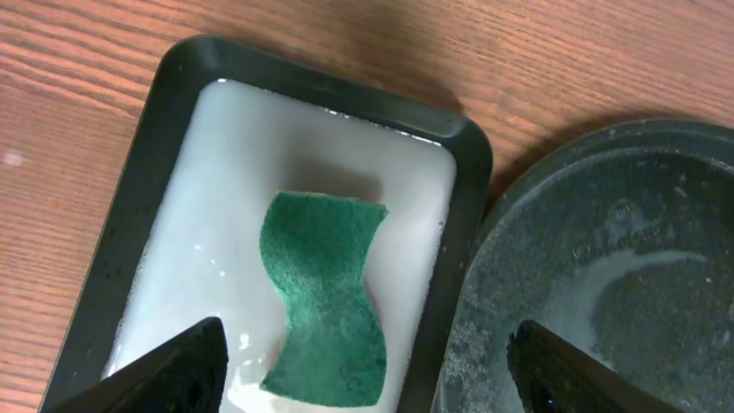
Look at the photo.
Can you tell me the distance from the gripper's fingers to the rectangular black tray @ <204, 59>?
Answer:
7.3 inches
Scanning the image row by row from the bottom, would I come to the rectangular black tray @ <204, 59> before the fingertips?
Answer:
no
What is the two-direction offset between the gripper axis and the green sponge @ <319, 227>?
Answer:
left: 1.1 inches and down: 1.1 inches
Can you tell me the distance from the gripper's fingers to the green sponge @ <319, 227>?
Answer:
4.5 inches
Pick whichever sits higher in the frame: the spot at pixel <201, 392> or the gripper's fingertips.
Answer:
the gripper's fingertips
